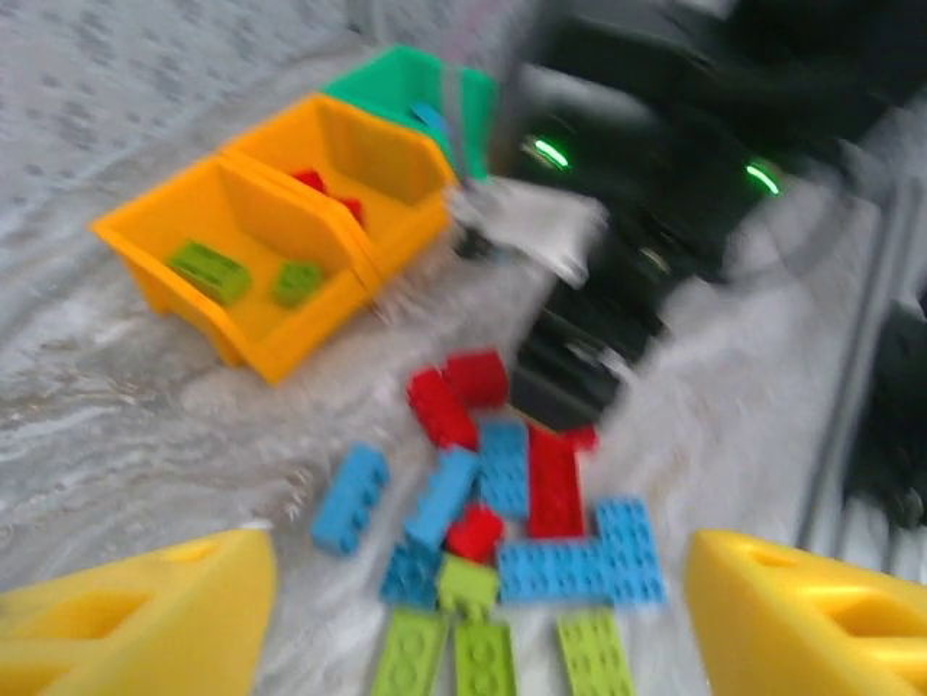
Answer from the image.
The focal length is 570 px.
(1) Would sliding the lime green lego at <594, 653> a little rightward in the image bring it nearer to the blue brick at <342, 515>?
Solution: no
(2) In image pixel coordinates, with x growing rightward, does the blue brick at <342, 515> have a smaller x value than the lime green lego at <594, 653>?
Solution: yes
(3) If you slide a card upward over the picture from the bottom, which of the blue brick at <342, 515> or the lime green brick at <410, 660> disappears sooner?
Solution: the lime green brick
